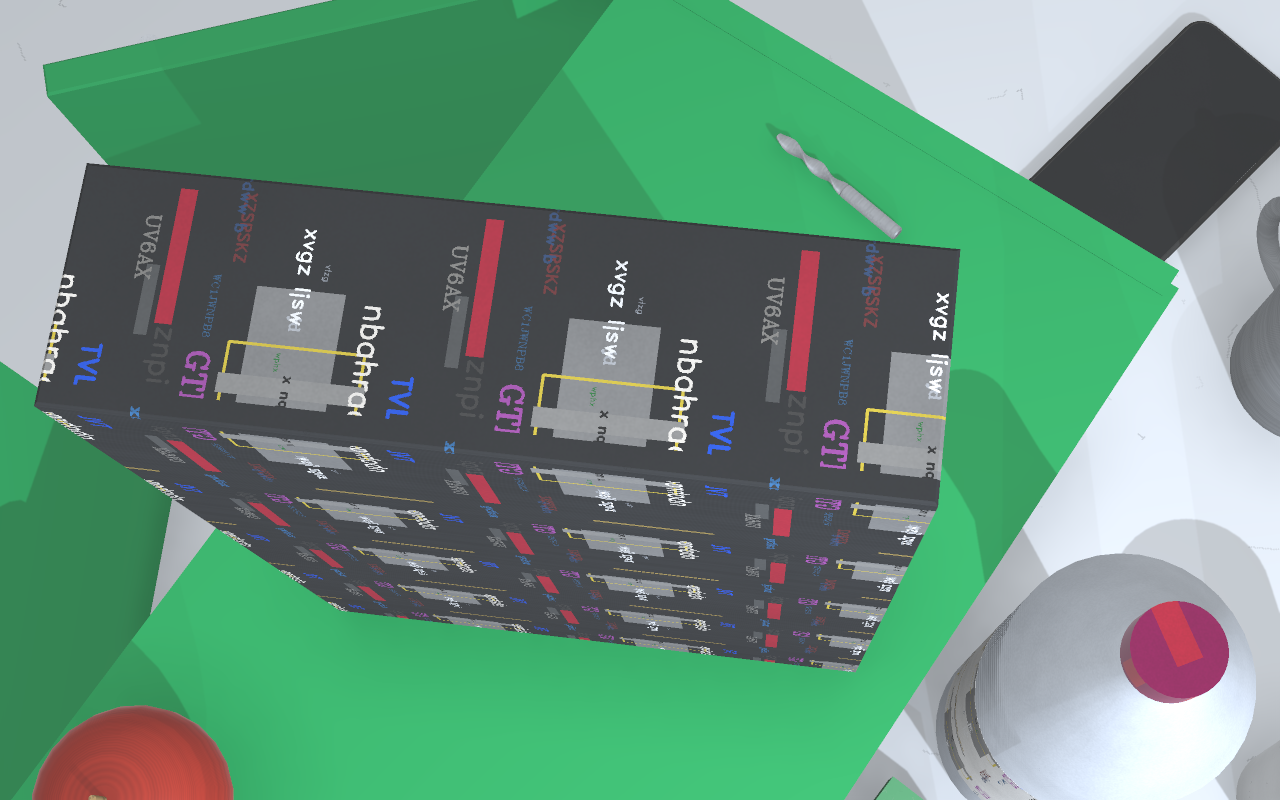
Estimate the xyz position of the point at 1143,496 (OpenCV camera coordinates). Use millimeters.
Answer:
(246, 47, 884)

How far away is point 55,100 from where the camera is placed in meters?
0.723

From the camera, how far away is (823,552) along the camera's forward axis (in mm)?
423

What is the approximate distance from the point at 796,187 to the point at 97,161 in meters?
0.445

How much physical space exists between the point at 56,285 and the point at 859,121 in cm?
46.6

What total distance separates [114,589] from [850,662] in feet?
1.280

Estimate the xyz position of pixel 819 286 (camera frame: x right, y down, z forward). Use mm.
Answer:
(37, -23, 372)

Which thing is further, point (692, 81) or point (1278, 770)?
point (1278, 770)

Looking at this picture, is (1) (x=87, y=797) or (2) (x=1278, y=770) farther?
(2) (x=1278, y=770)

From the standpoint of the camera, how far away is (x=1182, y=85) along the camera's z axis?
92.9cm

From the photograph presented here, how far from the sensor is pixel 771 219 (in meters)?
0.686

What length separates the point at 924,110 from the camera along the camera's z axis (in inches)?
37.13

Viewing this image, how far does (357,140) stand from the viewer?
816 mm

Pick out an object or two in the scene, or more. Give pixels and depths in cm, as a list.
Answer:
- box (518, 405): 36.9 cm

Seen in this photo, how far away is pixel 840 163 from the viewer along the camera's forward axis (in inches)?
27.17

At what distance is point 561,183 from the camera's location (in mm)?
695

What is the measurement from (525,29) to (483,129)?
92mm

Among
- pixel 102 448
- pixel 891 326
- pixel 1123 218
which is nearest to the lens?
pixel 891 326
